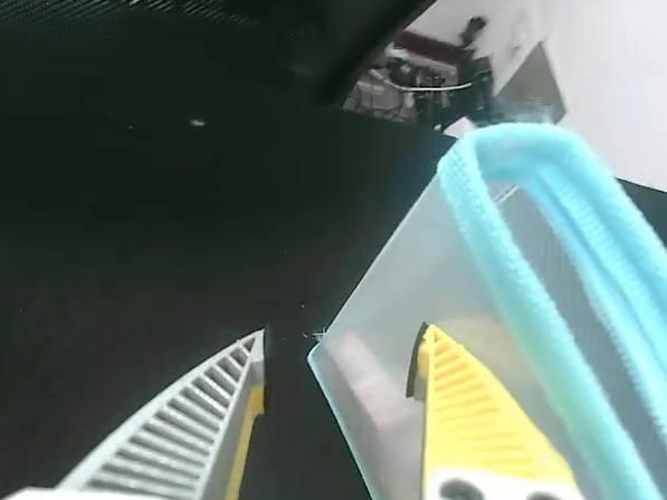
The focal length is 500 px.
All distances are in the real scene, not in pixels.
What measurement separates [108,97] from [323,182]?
191 mm

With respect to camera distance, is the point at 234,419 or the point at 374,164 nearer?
the point at 234,419

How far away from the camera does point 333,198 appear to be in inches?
16.21

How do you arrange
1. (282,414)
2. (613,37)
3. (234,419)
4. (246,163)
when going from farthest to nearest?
(613,37), (246,163), (282,414), (234,419)

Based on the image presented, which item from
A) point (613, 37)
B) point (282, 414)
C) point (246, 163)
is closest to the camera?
point (282, 414)

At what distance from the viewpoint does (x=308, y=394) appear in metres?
0.31

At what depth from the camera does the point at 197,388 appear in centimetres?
10.5

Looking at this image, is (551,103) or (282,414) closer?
(282,414)

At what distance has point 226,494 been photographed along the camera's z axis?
9.6 centimetres

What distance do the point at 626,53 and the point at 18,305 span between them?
130.1 centimetres

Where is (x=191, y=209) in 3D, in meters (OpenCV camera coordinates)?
(-0.107, -0.031, 0.381)

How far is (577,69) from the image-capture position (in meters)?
1.32

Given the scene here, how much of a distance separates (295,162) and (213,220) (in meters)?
0.09

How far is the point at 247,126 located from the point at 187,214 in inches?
4.40

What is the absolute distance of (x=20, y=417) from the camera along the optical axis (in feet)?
0.90

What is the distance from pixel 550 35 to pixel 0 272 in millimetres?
1452

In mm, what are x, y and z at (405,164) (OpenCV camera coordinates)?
(64, -76, 450)

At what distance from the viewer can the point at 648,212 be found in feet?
1.53

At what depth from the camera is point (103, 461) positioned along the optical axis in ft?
0.28

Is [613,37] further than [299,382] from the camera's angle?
Yes

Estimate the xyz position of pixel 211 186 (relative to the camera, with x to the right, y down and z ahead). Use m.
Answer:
(-0.096, -0.050, 0.398)

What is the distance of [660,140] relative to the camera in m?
1.03

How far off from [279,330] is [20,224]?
0.642ft
